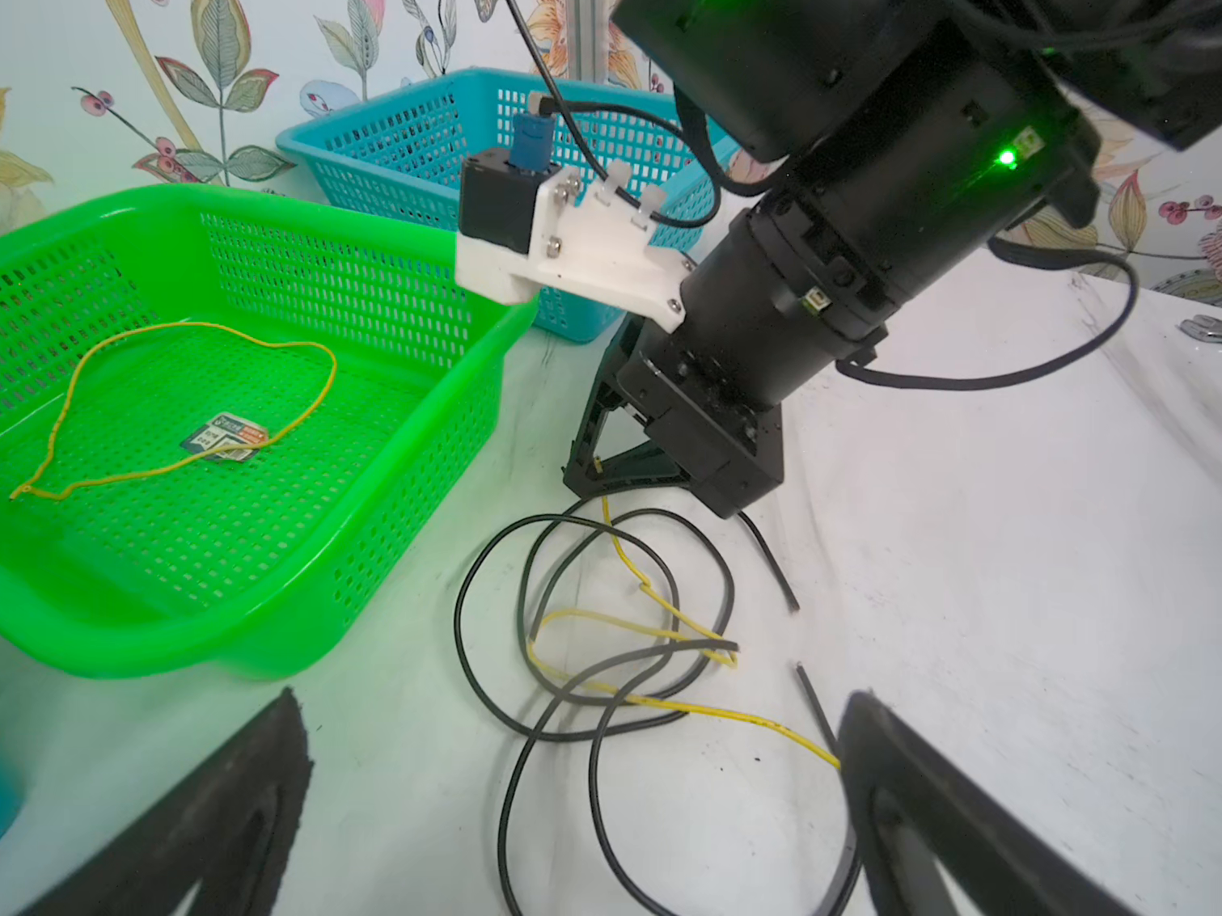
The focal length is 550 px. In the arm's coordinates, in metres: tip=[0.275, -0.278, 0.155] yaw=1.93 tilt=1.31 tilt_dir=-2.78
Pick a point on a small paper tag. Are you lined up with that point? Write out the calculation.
Small paper tag: at (228, 428)
Going straight down, the gripper lands at: (589, 899)
Error right in the picture ~ -0.230 m
Error up in the picture ~ 0.225 m
Picture right, in the arm's axes = (cos(yaw), sin(yaw)) = (cos(1.93), sin(1.93)) = (-0.352, 0.936)
Picture up, in the arm's axes = (-sin(yaw), cos(yaw)) = (-0.936, -0.352)
Move = error right * picture right + error up * picture up = -0.230 * (-0.352, 0.936) + 0.225 * (-0.936, -0.352) = (-0.130, -0.294) m
Target = tip + move = (0.275, -0.278) + (-0.130, -0.294) = (0.145, -0.572) m
Length of the move = sqrt((-0.130)**2 + (-0.294)**2) = 0.321 m
Lined up (within 0.02 m)? 0.321 >= 0.02, so no
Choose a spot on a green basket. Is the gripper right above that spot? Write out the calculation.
Green basket: at (228, 560)
Going straight down, the gripper lands at: (589, 899)
Error right in the picture ~ -0.188 m
Error up in the picture ~ 0.131 m
Picture right, in the arm's axes = (cos(yaw), sin(yaw)) = (cos(1.93), sin(1.93)) = (-0.352, 0.936)
Picture up, in the arm's axes = (-sin(yaw), cos(yaw)) = (-0.936, -0.352)
Move = error right * picture right + error up * picture up = -0.188 * (-0.352, 0.936) + 0.131 * (-0.936, -0.352) = (-0.056, -0.222) m
Target = tip + move = (0.275, -0.278) + (-0.056, -0.222) = (0.219, -0.500) m
Length of the move = sqrt((-0.056)**2 + (-0.222)**2) = 0.229 m
Lined up (within 0.02 m)? 0.229 >= 0.02, so no
